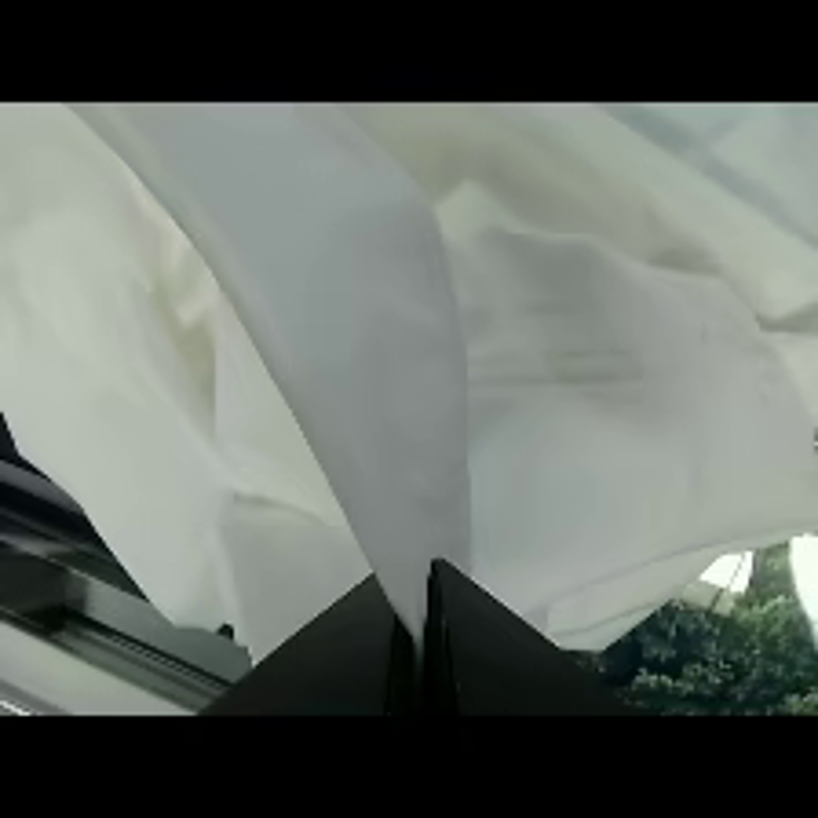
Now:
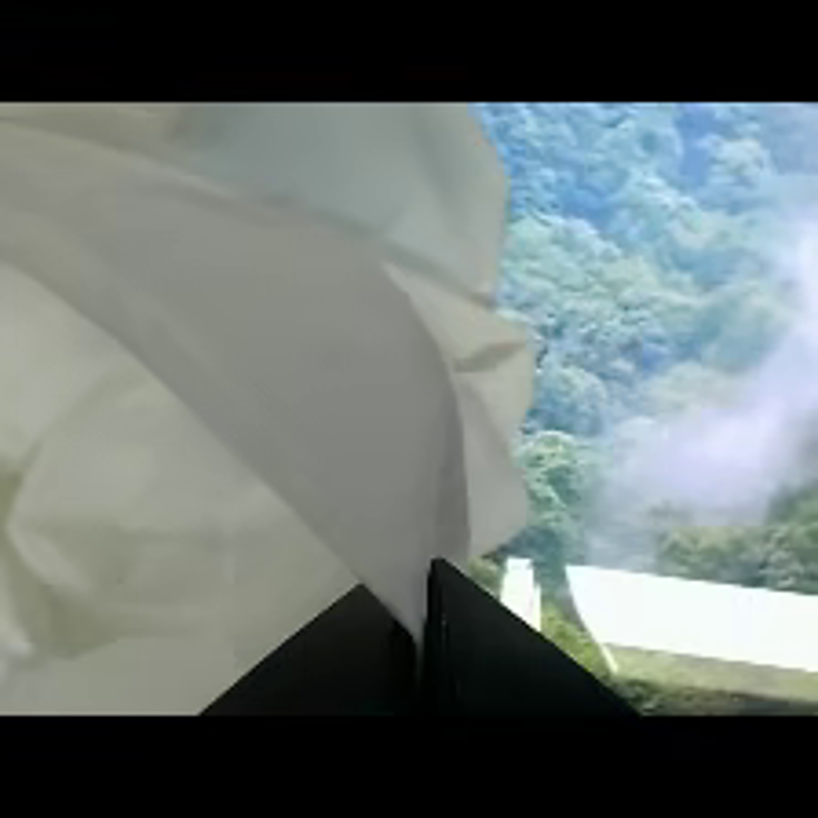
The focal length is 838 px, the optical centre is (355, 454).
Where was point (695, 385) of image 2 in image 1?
out of view
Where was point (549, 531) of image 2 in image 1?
out of view
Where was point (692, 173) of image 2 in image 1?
out of view
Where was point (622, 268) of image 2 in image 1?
out of view
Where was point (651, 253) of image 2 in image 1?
out of view
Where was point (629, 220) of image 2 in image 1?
out of view
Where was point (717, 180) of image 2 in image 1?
out of view
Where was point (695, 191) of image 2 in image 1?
out of view
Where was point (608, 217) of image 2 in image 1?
out of view
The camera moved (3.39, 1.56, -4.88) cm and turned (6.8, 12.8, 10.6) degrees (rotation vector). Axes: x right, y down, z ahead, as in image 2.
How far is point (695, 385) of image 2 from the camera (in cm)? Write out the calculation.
Match in image 1: out of view, so can't triangulate
Estimated depth ~ 36.1 cm
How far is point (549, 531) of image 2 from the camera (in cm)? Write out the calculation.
Match in image 1: out of view, so can't triangulate
Estimated depth ~ 37.5 cm
